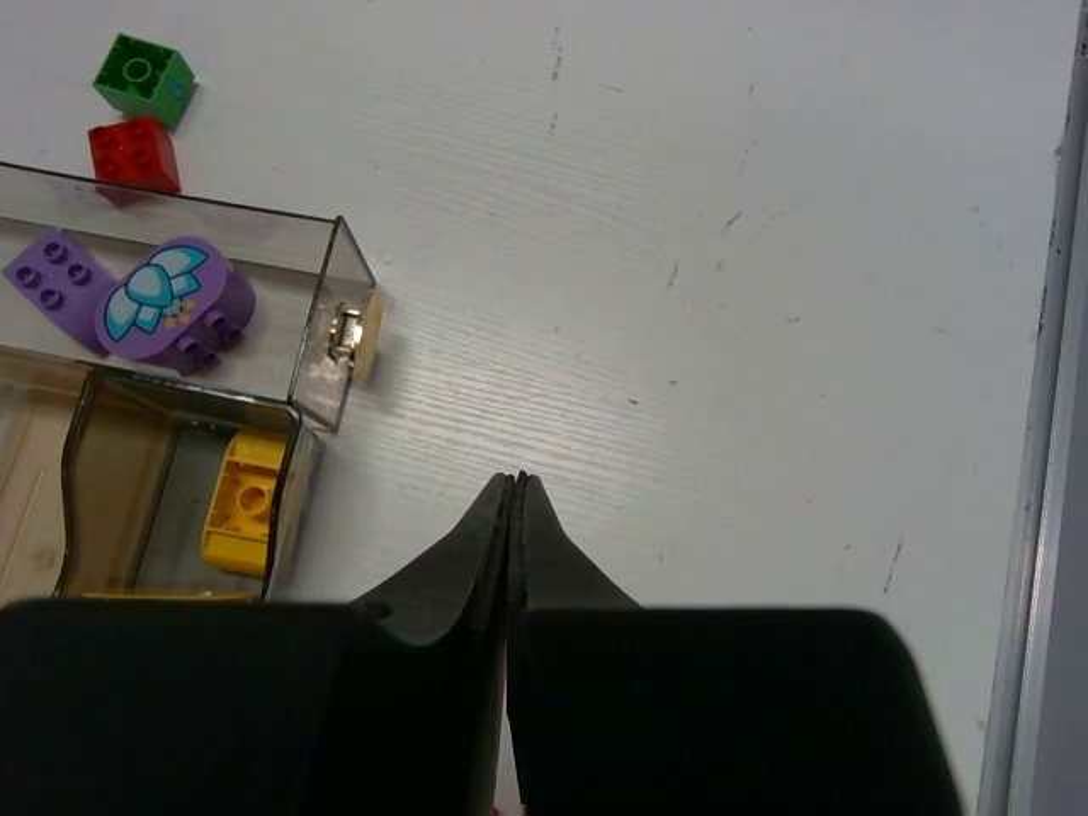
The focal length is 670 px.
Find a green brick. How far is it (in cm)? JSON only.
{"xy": [145, 77], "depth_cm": 32.6}
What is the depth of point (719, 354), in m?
0.328
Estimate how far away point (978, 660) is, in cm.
30.1
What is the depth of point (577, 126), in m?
0.352
